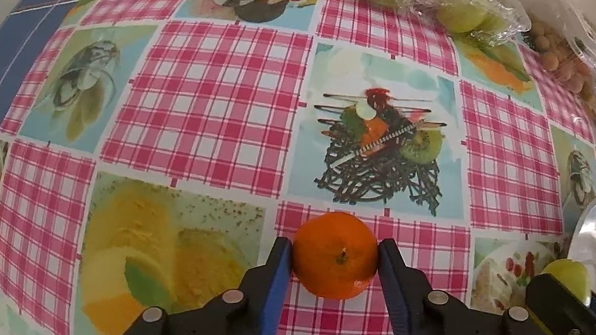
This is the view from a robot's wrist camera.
**Tell me the distance between the camera and the orange seen at <333, 248>. (in millimetres) Roughly is fine. Tell me briefly.**
I'd say 106 mm.

**How wide is the orange seen at <333, 248> where the fingers would close on it? (in millimetres) Roughly is fine. Tell me briefly.**
36 mm or so.

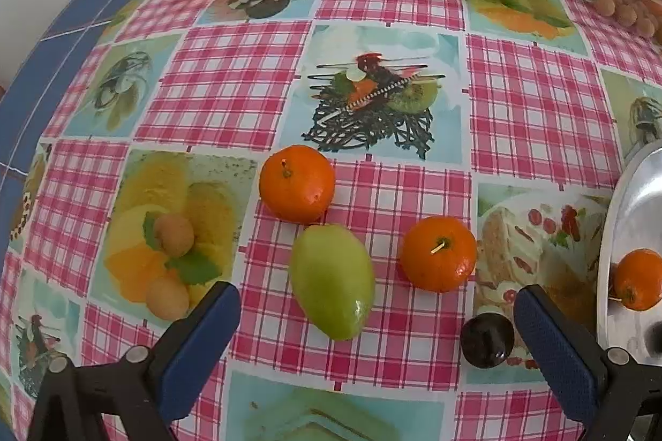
**Tell me the distance between the camera and the tangerine seen at <295, 179>. (in millimetres) Roughly is fine. Tell me briefly.**
I'd say 151 mm.

**How wide is the green pear seen at <331, 273> where the fingers would close on it? (in millimetres) Roughly is fine. Tell me briefly.**
36 mm or so.

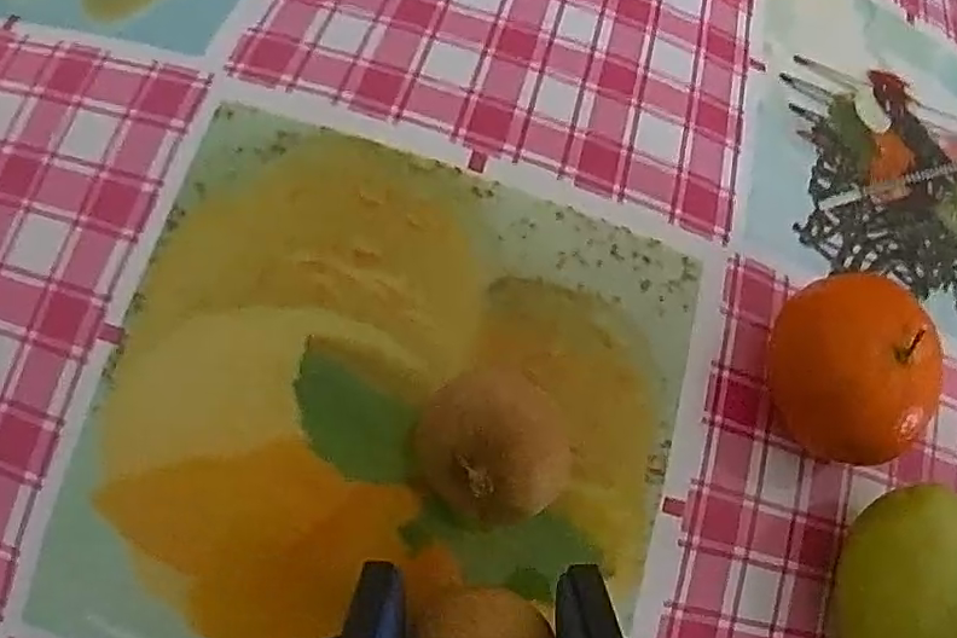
**Tell me the distance between the camera and the brown kiwi seen at <489, 440>. (in millimetres) Roughly is fine. Tell me briefly.**
I'd say 117 mm.

**How wide is the brown kiwi seen at <489, 440> where the fingers would close on it? (in millimetres) Roughly is fine. Tell me briefly.**
25 mm or so.

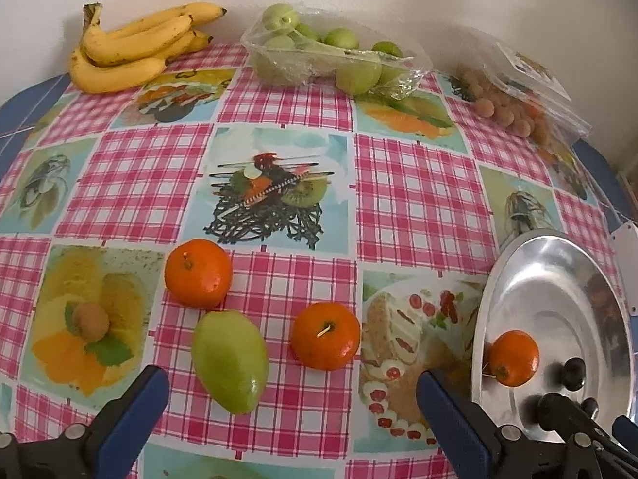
**Tell me the distance between the camera and the steel bowl seen at <545, 287>. (in millimetres) Roughly is fine. Tell me briefly.**
I'd say 182 mm.

**How wide is the green fruit seen at <229, 353> where the fingers would close on it? (in millimetres) Roughly is fine. Tell me briefly.**
37 mm or so.

